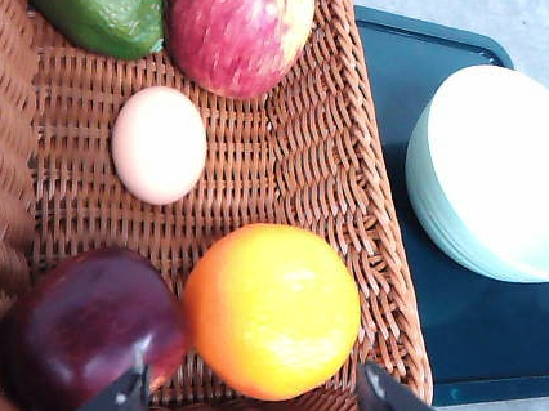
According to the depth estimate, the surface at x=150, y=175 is 26.6 centimeters from the camera.
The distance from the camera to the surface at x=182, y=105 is 27.9 centimeters.
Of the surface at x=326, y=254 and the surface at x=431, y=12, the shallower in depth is the surface at x=326, y=254.
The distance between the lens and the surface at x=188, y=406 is 25.9 centimeters.
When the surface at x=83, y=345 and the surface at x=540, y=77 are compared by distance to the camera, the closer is the surface at x=83, y=345.
